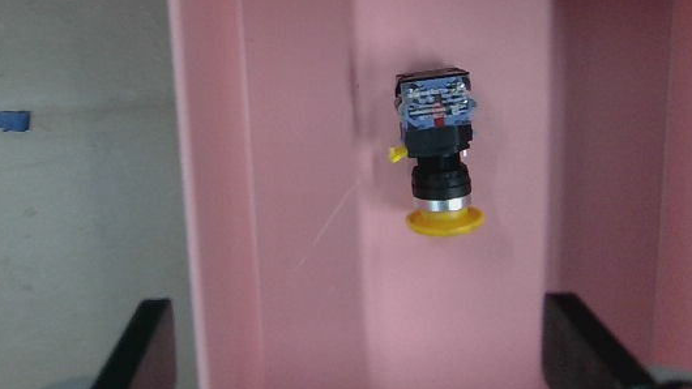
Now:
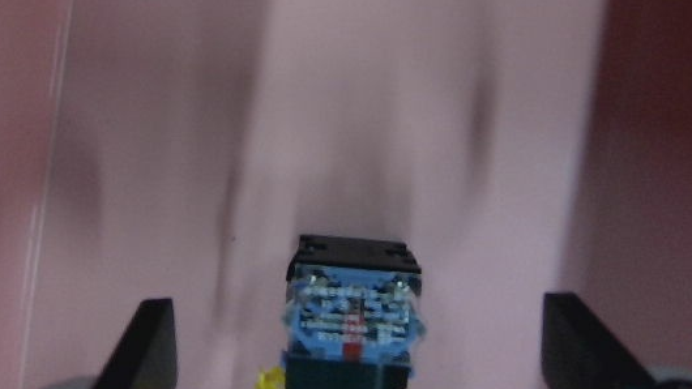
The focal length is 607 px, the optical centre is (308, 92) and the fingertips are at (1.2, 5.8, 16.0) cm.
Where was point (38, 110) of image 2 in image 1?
[234, 39]
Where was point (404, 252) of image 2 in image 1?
[457, 69]
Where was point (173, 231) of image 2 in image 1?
[322, 90]
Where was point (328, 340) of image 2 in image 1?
[426, 119]
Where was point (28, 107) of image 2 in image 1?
[230, 38]
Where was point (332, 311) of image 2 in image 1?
[424, 103]
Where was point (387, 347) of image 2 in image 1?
[458, 116]
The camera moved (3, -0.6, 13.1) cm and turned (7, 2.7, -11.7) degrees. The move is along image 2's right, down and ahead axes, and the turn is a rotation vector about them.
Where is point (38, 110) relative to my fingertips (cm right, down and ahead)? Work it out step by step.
Same point in image 1: (234, 39)
Lens distortion: small
With the camera's turn undone = (234, 39) rotated by (-7, -2.7, 11.7) degrees = (210, 96)
Shift in x = 210 - 38 = 172 px
Pixels from centre = 210 - 308 = -98 px
Depth = (focal length · move right - pixels from centre · move ahead) / shift = (607 · 3 - (-98) · 13.1) / 172 = (1821 - (-1283.8)) / 172 = 3104.8 / 172 = 18.1 cm
Right of the camera = (x - centre x) · depth / focal length = (38 - 308) · 18.1 / 607 = -8.1 cm
Down from the camera = (y - centre y) · depth / focal length = (110 - 92) · 18.1 / 607 = 0.5 cm
Offset = (right, down, depth) - fingertips = (-8.1, 0.5, 18.1) - (1.2, 5.8, 16.0) = (-9.3, -5.3, 2.1) cm
Would closing now pinch that exact spot? no
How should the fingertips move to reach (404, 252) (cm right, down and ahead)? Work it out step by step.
Same point in image 1: (457, 69)
Lens distortion: small
With the camera's turn undone = (457, 69) rotated by (-7, -2.7, 11.7) degrees = (422, 170)
Shift in y = 170 - 252 = -82 px
Pixels from centre = 170 - 92 = 78 px
Depth = (focal length · move down - pixels from centre · move ahead) / shift = (607 · (-0.6) - 78 · 13.1) / (-82) = (-364.2 - 1021.8) / (-82) = -1386 / (-82) = 16.9 cm
Right of the camera = (x - centre x) · depth / focal length = (404 - 308) · 16.9 / 607 = 2.7 cm
Down from the camera = (y - centre y) · depth / focal length = (252 - 92) · 16.9 / 607 = 4.5 cm
Offset = (right, down, depth) - fingertips = (2.7, 4.5, 16.9) - (1.2, 5.8, 16.0) = (1.5, -1.3, 0.9) cm
Would closing now pinch that exact spot? maybe
